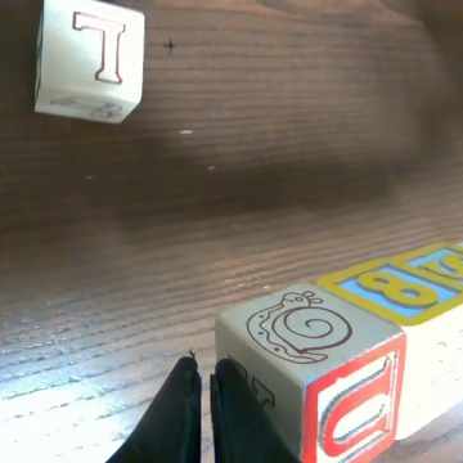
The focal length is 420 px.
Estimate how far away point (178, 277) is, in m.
0.168
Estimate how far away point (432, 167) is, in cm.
24.0
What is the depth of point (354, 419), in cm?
8.2
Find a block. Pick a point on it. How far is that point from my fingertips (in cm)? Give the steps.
Where the fingertips would meet: at (203, 380), depth ≈ 9.5 cm
Block: at (91, 31), depth ≈ 12.6 cm
Forward = object depth - fingertip depth = 12.6 - 9.5 = 3.1 cm
Right of the fingertips ≈ -3.4 cm
Down from the fingertips ≈ -9.5 cm
Straight-line distance = √(forward² + right² + down²) = √(3.1² + (-3.4)² + (-9.5)²) = 10.6 cm
